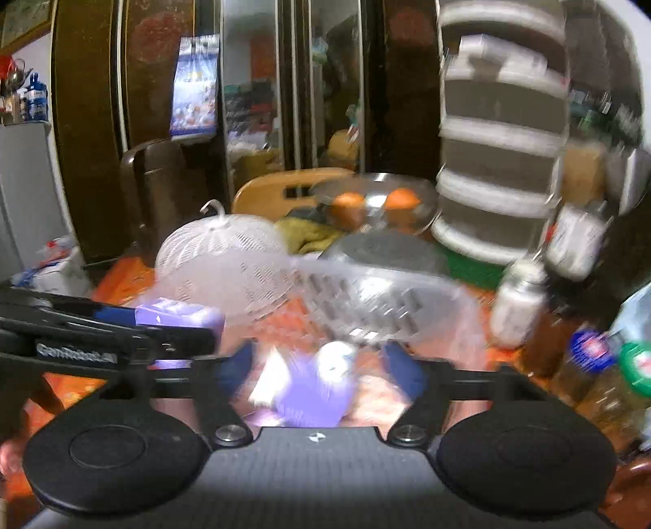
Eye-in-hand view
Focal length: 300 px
[request] Along the viewing direction, how far away is the spot at pixel <200, 169> (inches)? Digits only.
[reply] 37.8
[request] Distance of the spot at pixel <90, 185> from the lens (inches)? Digits only.
[reply] 34.2
[request] Depth reading at the spot at pixel <111, 194> (inches)? Digits only.
[reply] 36.1
[request] Depth-wise, which is further back, the spot at pixel <404, 237> or the spot at pixel <131, 420>?
[reply] spot at pixel <404, 237>
[request] At what distance from the camera does the spot at pixel <438, 138> appear (inches)? Digits only.
[reply] 45.6
